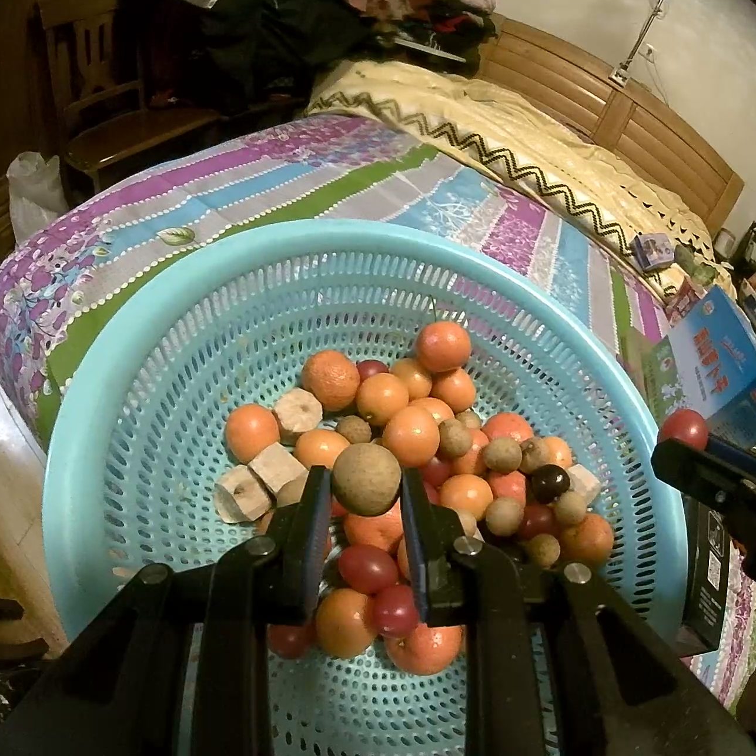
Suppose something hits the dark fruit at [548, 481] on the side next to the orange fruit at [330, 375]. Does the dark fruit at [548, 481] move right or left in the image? right
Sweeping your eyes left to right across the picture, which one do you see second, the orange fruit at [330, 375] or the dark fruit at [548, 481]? the dark fruit
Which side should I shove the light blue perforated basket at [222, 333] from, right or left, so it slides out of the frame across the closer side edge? right
